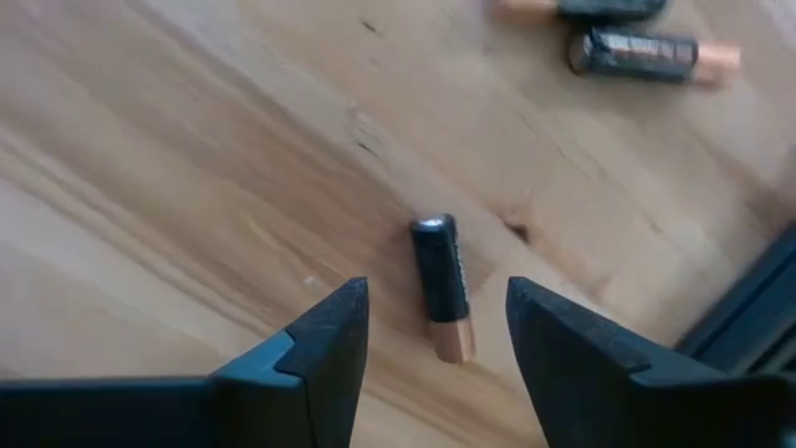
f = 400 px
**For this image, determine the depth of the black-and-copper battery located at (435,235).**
About 12 centimetres.

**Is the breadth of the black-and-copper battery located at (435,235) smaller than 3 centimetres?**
Yes.

